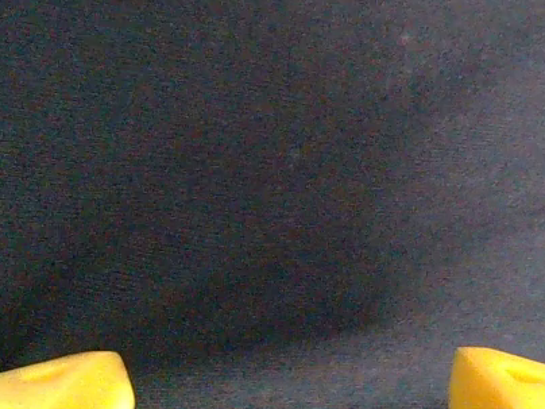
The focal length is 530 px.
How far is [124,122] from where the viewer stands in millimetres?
81

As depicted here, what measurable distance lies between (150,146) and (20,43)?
2.3 cm

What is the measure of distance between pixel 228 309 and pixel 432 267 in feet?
0.133

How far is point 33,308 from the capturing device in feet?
0.282

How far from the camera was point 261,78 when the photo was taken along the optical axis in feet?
0.277

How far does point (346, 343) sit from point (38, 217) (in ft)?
0.198

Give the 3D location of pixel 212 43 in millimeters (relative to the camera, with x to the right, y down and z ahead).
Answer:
(-9, -25, 81)

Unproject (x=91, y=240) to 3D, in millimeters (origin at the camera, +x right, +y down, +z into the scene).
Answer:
(-29, 6, 85)

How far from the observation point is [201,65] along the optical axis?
8.2cm

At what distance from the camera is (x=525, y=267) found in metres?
0.111

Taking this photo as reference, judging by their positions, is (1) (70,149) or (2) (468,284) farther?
(2) (468,284)

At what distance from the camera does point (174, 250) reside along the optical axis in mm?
89

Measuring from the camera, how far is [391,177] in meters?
0.096

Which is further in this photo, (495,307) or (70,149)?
(495,307)

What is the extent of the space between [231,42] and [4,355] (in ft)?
0.204

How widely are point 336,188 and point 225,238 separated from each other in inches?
0.83

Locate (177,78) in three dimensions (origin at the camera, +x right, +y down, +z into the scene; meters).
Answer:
(-0.015, -0.019, 0.081)

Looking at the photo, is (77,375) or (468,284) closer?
(77,375)

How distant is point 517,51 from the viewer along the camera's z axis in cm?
9.7

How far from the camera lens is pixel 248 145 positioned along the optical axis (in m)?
0.087

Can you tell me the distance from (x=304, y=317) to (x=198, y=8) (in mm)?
57
